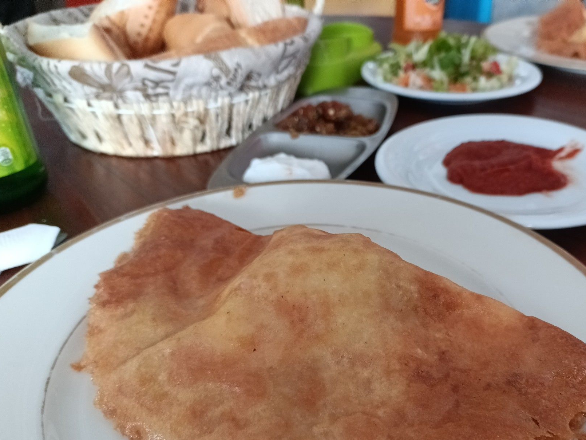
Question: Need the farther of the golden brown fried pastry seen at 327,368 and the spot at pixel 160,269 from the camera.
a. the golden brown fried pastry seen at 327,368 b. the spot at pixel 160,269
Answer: b. the spot at pixel 160,269

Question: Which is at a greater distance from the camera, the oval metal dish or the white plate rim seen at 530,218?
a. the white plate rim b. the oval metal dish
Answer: b. the oval metal dish

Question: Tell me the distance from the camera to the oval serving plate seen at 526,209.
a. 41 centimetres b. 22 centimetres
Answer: a. 41 centimetres

